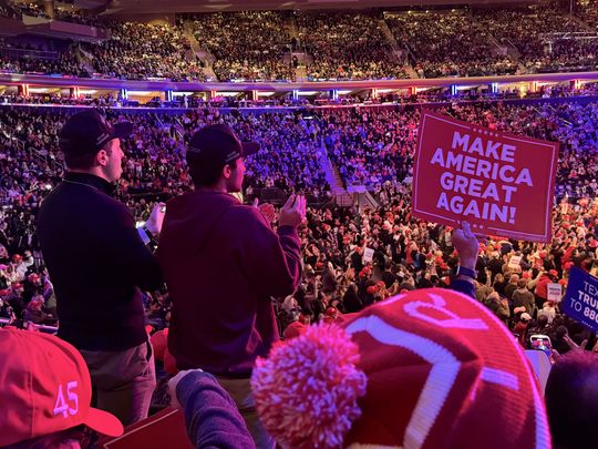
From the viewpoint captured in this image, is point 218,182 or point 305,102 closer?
point 218,182

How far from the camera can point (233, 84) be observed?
129ft

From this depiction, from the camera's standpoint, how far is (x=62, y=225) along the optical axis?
2396mm

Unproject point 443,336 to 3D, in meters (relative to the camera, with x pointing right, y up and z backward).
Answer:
(0.20, -0.16, -0.94)

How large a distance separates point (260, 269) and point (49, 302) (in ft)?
26.1

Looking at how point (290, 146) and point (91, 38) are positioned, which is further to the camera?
point (91, 38)

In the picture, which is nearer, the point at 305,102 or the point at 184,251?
the point at 184,251

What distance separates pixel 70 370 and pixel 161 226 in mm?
1116

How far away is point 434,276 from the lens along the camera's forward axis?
35.2ft

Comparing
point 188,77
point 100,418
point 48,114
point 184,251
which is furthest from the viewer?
point 188,77

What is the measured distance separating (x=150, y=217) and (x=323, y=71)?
41789mm

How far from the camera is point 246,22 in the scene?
1898 inches

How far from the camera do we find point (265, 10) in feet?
158

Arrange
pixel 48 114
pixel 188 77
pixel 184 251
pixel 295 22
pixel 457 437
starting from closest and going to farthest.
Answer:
pixel 457 437 → pixel 184 251 → pixel 48 114 → pixel 188 77 → pixel 295 22

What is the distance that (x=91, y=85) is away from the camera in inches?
1383

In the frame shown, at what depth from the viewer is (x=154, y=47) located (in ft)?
139

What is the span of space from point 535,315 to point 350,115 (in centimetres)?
3014

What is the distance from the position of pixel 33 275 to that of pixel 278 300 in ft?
16.5

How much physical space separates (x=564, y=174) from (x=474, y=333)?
29.7m

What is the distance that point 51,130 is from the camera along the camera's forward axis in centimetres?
2733

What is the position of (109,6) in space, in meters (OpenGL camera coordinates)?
(-12.37, 14.21, -43.26)

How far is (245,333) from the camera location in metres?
2.24

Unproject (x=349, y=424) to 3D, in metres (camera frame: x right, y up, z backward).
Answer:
(0.07, -0.28, -0.94)
